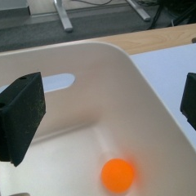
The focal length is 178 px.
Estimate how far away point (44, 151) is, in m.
0.250
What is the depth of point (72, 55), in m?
0.183
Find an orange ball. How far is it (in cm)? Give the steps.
Location: (117, 175)
Edge pixels: (101, 170), (134, 181)
Span in pixels = sqrt((134 - 101)^2 + (181 - 170)^2) = 35 px
Physical span ≈ 4.5 cm
Depth = focal length * physical span / span in pixels = 178 * 4.5 / 35 = 22.9 cm
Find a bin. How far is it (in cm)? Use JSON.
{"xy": [157, 134], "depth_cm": 15.8}
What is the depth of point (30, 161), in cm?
24.0
